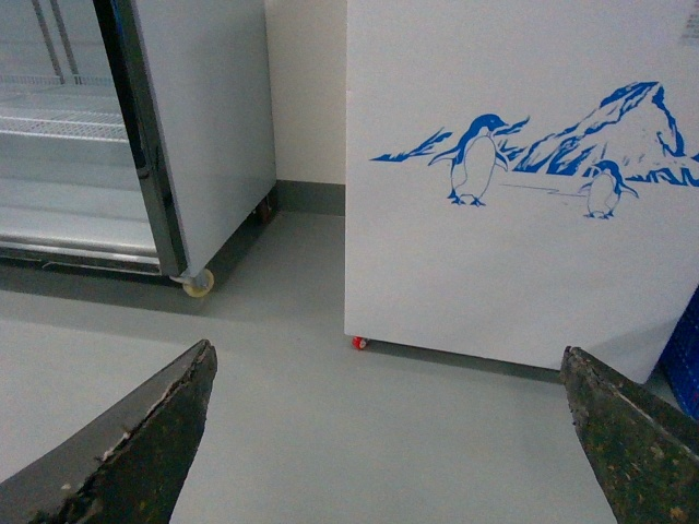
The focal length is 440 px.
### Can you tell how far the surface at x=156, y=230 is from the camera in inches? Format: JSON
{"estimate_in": 29.4}

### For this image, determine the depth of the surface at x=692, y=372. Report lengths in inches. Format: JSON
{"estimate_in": 26.4}

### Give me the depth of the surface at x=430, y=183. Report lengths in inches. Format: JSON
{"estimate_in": 22.9}

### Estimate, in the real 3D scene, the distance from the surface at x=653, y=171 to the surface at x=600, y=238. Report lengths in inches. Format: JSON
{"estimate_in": 3.9}

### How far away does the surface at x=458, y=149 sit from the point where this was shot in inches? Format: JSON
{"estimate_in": 21.6}

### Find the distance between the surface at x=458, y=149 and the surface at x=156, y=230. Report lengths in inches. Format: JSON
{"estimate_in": 20.3}

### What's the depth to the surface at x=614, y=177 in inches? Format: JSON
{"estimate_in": 20.5}

